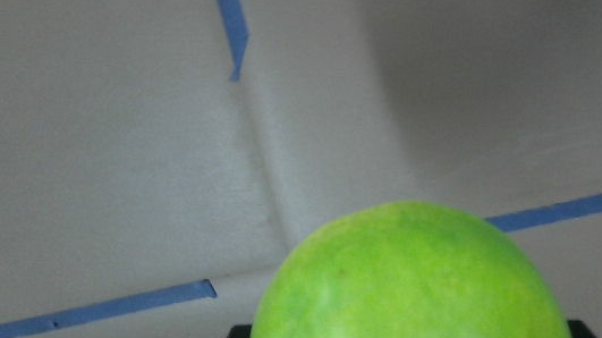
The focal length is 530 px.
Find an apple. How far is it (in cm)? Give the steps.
Pixel: (406, 313)
Edges: (257, 311), (560, 311)
Size in the image = 560 - 257 = 303 px
Actual size ≈ 8.4 cm
Distance = focal length × actual size / size in the image = 530 × 8.4 / 303 = 14.7 cm
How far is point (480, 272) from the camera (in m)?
0.14
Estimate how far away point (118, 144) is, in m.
0.25
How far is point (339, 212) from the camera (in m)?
0.26
